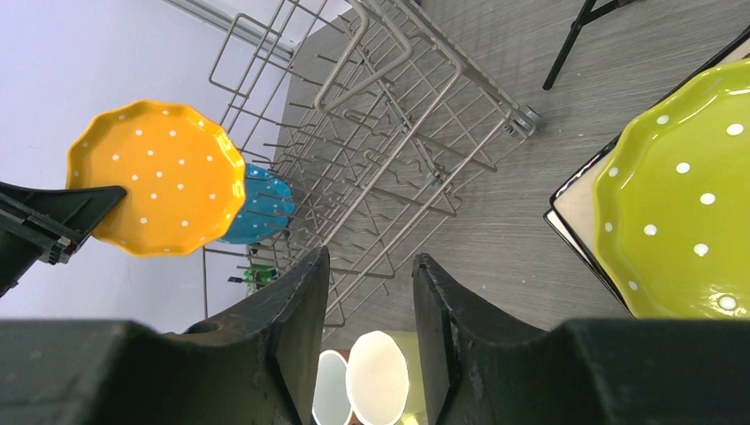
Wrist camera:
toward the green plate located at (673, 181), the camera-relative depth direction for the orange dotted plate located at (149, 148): closer
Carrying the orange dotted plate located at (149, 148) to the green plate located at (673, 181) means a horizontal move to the right in the frame.
